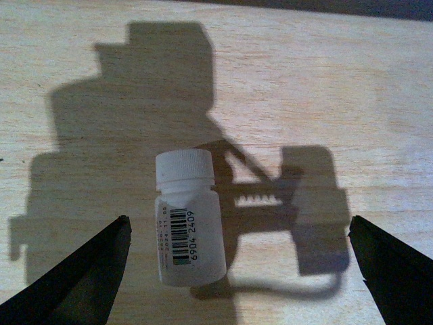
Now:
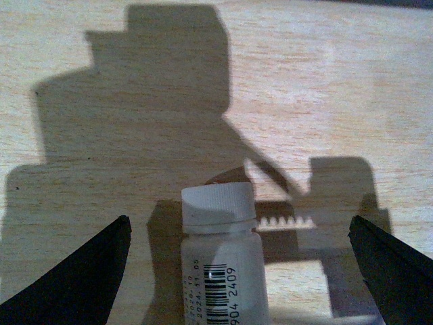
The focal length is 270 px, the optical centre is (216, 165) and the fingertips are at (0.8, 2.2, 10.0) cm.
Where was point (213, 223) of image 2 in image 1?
[178, 179]
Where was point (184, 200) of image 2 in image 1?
[157, 162]
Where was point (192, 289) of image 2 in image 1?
[162, 230]
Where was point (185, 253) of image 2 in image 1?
[157, 204]
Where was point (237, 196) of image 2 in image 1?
[198, 158]
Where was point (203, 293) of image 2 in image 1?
[170, 231]
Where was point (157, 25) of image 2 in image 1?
[153, 38]
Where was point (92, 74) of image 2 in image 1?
[97, 76]
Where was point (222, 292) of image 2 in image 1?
[184, 229]
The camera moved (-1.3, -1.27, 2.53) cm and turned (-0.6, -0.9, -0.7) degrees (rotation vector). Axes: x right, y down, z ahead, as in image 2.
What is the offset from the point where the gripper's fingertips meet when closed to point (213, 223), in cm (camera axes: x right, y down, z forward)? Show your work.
Match in image 1: (178, 179)
Lens distortion: small
With the camera's turn undone = (178, 179) rotated by (0.6, 0.9, 0.7) degrees = (182, 176)
Parallax in y = 176 − 223 = -47 px
Pixels from centre = 176 − 165 = 11 px
Depth = (focal length × move down − pixels from centre × move ahead) / parallax = (270 × (-1.27) − 11 × 2.53) / (-47) = (-342.9 − 27.83) / (-47) = -370.73 / (-47) = 7.9 cm
Right of the camera = (x − centre x) × depth / focal length = (213 − 216) × 7.9 / 270 = -0.1 cm
Down from the camera = (y − centre y) × depth / focal length = (223 − 165) × 7.9 / 270 = 1.7 cm
Offset = (right, down, depth) − fingertips = (-0.1, 1.7, 7.9) − (0.8, 2.2, 10.0) = (-0.9, -0.5, -2.1) cm
Between the fingers? maybe
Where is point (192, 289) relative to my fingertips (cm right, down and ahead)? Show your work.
Match in image 1: (162, 230)
Lens distortion: small
With the camera's turn undone = (162, 230) rotated by (0.6, 0.9, 0.7) degrees = (166, 226)
Parallax in y = 226 − 289 = -63 px
Pixels from centre = 226 − 165 = 61 px
Depth = (focal length × move down − pixels from centre × move ahead) / parallax = (270 × (-1.27) − 61 × 2.53) / (-63) = (-342.9 − 154.33) / (-63) = -497.23 / (-63) = 7.9 cm
Right of the camera = (x − centre x) × depth / focal length = (192 − 216) × 7.9 / 270 = -0.7 cm
Down from the camera = (y − centre y) × depth / focal length = (289 − 165) × 7.9 / 270 = 3.6 cm
Offset = (right, down, depth) − fingertips = (-0.7, 3.6, 7.9) − (0.8, 2.2, 10.0) = (-1.5, 1.4, -2.1) cm
Between the fingers? maybe
